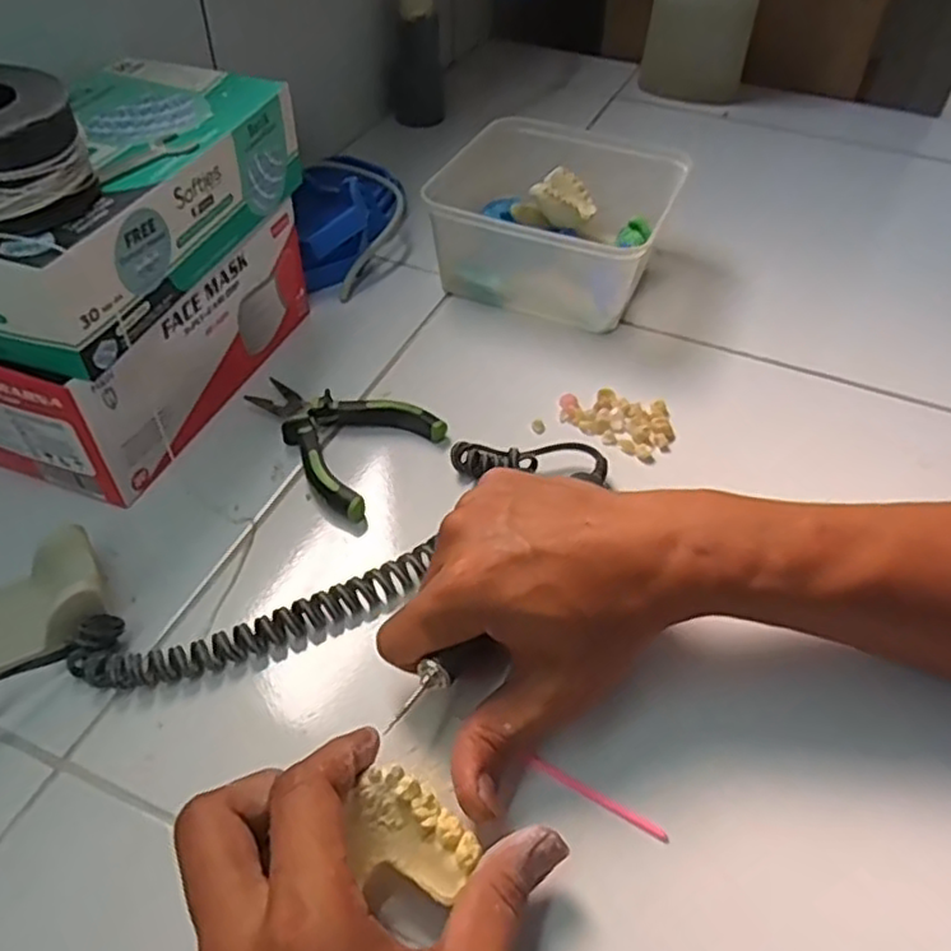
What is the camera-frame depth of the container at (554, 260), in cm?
55.9
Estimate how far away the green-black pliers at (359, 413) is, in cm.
43.9
